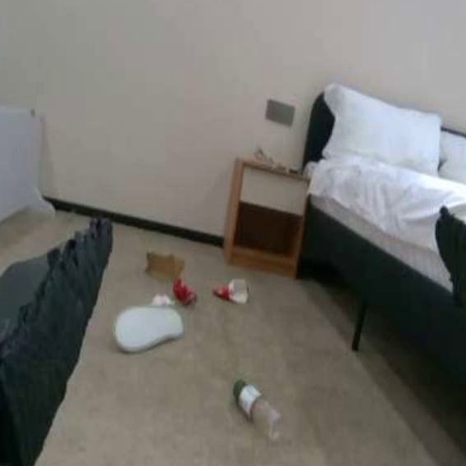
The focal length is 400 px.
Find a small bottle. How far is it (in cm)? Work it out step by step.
Pixel: (253, 404)
Opposite edges: (235, 383), (278, 432)
Apparent size = sqrt((278 - 235)^2 + (432 - 383)^2) = 65 px
Actual size: about 16.2 cm
Distance = focal length * actual size / apparent size = 400 * 16.2 / 65 = 99.7 cm
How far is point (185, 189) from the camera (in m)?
2.52
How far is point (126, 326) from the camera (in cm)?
121.8
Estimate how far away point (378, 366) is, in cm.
154.9
